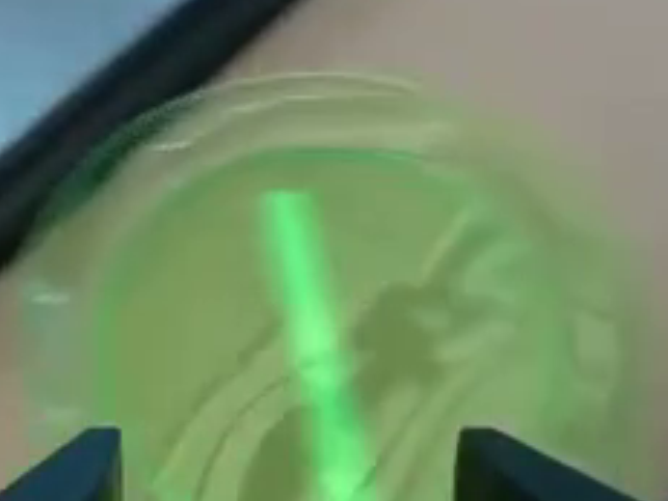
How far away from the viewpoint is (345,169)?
0.904 ft

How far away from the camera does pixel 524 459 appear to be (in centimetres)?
9.9

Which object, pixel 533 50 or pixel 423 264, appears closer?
pixel 423 264

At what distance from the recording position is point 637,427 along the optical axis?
23.7 cm

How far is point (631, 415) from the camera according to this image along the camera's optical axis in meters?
0.239

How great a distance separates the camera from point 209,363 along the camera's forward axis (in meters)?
0.238

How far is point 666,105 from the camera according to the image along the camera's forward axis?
0.296 meters

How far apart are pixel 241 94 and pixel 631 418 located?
0.143m

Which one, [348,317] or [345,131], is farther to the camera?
[345,131]

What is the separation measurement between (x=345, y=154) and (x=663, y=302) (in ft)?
0.309

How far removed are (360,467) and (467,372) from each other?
3.8cm

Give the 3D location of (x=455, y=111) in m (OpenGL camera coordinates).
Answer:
(0.035, 0.041, -0.290)

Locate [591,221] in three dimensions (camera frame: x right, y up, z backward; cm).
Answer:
(6.9, 0.8, -27.0)

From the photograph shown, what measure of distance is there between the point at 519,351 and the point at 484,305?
0.015m

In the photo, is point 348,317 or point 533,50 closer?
point 348,317

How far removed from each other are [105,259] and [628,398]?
14.0 centimetres

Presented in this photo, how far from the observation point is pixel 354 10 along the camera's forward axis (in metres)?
0.312

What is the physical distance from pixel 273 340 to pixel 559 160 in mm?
101

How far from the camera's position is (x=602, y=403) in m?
0.240

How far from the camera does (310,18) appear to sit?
309mm

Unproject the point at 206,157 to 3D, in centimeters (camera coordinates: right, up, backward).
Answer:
(-3.8, 2.7, -27.4)
